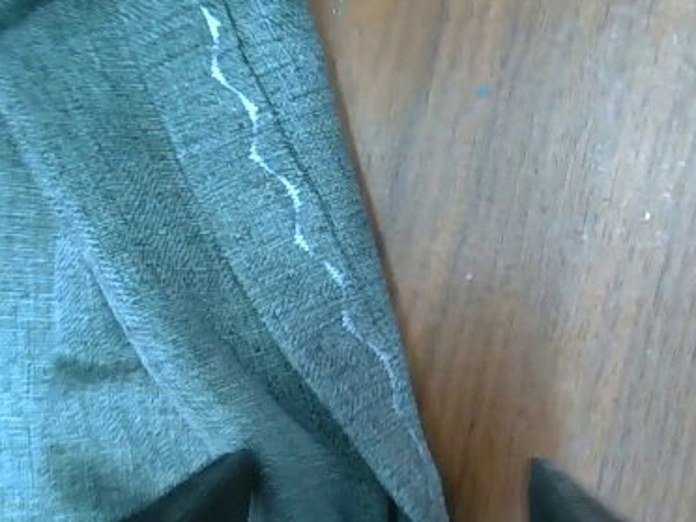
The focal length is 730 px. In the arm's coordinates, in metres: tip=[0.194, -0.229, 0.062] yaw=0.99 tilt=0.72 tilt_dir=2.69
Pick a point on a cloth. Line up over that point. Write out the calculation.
Cloth: pixel (176, 304)
Going straight down, the gripper lands at: (406, 436)
Error right in the image ~ -0.054 m
Error up in the image ~ 0.031 m
Image right, in the arm's axes = (cos(yaw), sin(yaw)) = (cos(0.99), sin(0.99)) = (0.549, 0.836)
Image up, in the arm's axes = (-sin(yaw), cos(yaw)) = (-0.836, 0.549)
Move = error right * image right + error up * image up = -0.054 * (0.549, 0.836) + 0.031 * (-0.836, 0.549) = (-0.056, -0.028) m
Goal = tip + move = (0.194, -0.229) + (-0.056, -0.028) = (0.138, -0.257) m
Length of the move = sqrt((-0.056)**2 + (-0.028)**2) = 0.063 m
Lined up before the move (within 0.02 m)? 0.063 >= 0.02, so no
